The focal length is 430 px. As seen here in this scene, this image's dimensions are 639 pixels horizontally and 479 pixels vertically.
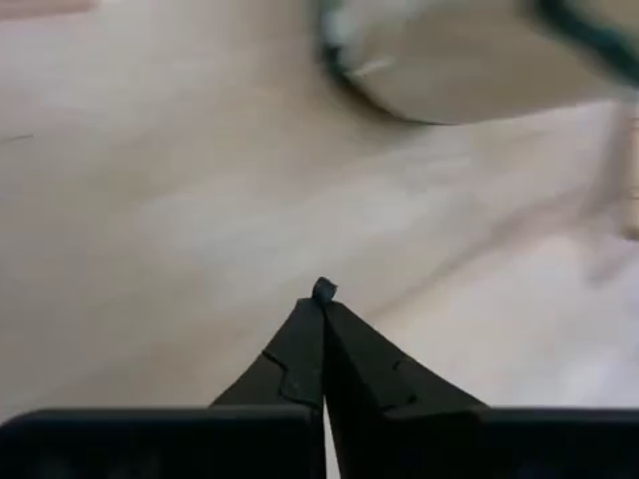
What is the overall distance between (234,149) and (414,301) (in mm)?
125

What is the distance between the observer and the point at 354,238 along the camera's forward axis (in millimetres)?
218

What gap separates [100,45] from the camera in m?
0.157

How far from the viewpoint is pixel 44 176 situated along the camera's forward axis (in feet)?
0.474

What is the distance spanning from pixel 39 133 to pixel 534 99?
188mm

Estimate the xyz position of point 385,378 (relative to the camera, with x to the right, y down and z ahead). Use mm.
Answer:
(10, 21, 67)

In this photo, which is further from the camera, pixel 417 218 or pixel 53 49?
pixel 417 218

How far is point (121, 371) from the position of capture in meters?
0.154

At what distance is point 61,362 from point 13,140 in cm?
8.0

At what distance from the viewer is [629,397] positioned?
1.167ft

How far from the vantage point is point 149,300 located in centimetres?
16.2

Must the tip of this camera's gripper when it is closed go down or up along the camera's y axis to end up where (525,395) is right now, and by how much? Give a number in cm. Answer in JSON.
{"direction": "down", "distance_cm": 8.0}

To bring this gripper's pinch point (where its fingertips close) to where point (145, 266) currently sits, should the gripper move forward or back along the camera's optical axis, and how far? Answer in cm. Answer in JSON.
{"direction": "forward", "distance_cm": 5.2}

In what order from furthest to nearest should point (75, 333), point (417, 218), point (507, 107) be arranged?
point (417, 218), point (507, 107), point (75, 333)

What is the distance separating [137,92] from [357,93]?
11.0cm

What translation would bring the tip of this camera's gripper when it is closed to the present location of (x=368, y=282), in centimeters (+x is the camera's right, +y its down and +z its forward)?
(2.4, 0.2, 11.1)

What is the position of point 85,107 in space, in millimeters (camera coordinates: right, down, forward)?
(-87, -49, 153)

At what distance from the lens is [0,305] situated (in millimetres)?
135

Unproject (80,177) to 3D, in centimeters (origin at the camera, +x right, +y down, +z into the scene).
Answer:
(-8.8, -2.3, 15.1)

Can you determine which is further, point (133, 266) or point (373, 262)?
point (373, 262)

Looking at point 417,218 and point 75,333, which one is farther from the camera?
point 417,218

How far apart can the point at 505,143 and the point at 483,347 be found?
131mm

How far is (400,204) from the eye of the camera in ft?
0.774

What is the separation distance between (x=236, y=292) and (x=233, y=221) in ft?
0.099

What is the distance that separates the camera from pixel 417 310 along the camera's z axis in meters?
0.238

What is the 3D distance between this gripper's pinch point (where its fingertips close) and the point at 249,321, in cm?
8.2

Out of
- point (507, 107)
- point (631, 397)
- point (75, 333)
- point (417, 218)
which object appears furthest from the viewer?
point (631, 397)
